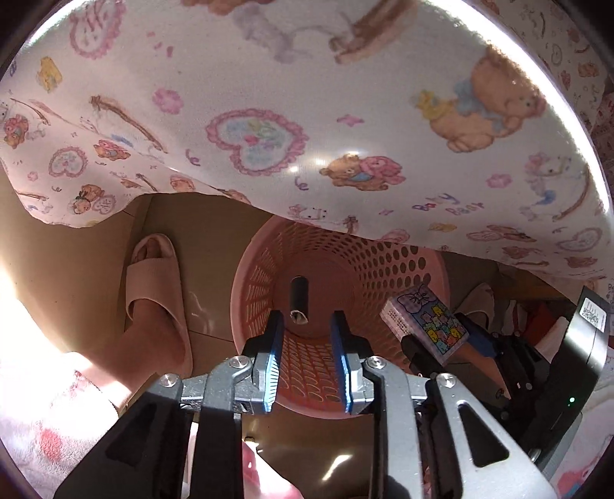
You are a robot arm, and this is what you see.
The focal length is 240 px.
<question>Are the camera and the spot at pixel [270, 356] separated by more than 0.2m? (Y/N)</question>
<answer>N</answer>
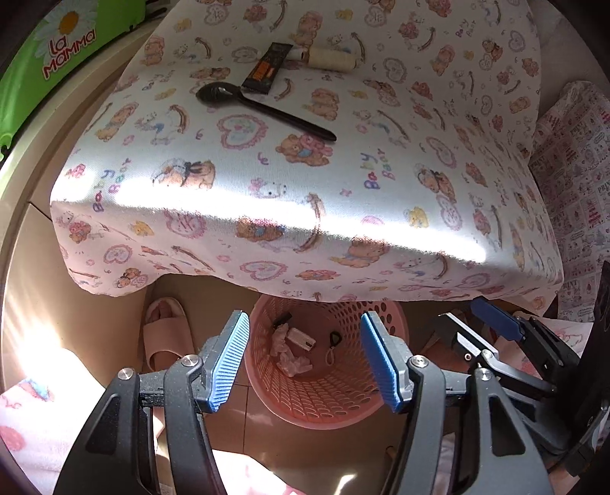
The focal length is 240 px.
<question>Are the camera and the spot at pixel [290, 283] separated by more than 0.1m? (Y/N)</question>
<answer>Y</answer>
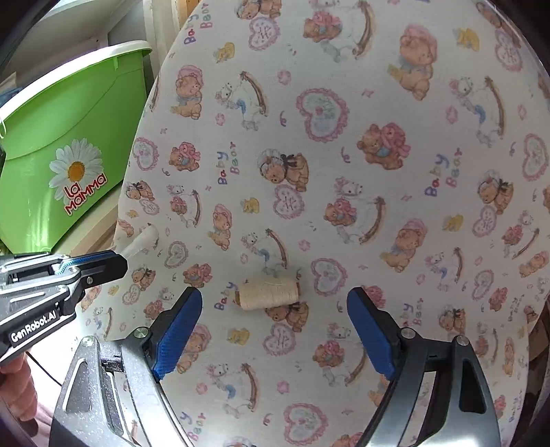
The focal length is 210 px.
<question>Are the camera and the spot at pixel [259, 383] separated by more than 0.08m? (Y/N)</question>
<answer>Y</answer>
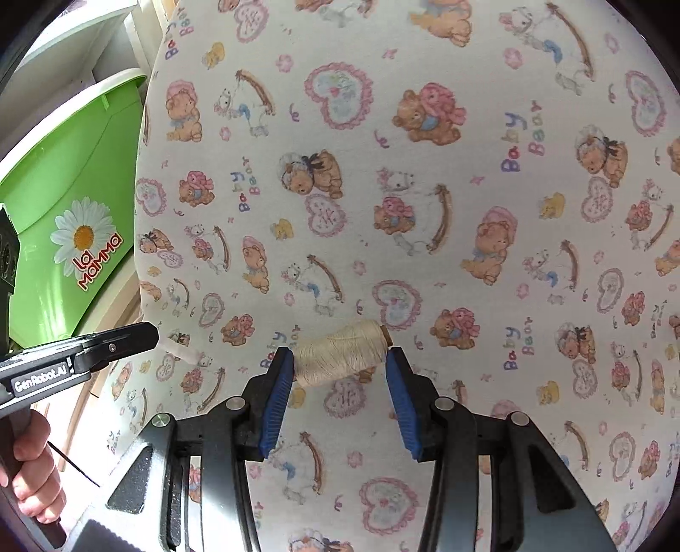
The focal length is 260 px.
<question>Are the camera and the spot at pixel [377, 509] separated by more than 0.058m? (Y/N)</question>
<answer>Y</answer>
